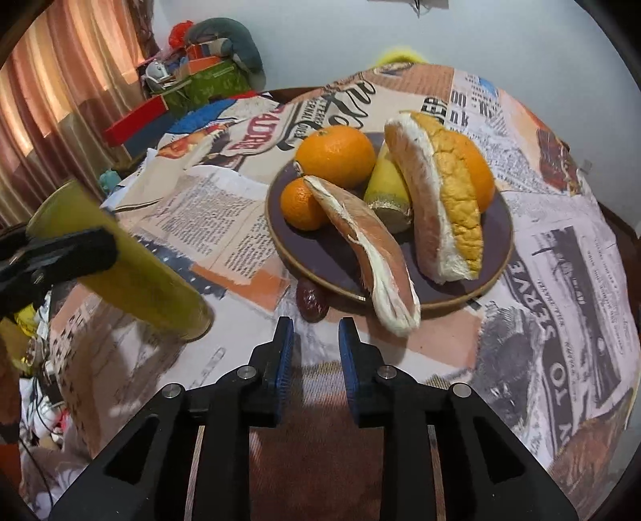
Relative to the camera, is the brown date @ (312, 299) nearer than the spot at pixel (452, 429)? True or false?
false
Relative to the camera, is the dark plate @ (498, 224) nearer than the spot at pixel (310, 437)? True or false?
false
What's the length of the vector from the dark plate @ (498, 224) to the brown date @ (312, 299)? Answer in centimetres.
15 centimetres
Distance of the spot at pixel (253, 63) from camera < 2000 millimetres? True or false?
true
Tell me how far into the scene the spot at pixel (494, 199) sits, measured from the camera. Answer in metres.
0.16 metres
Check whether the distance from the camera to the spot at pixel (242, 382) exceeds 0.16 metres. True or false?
false
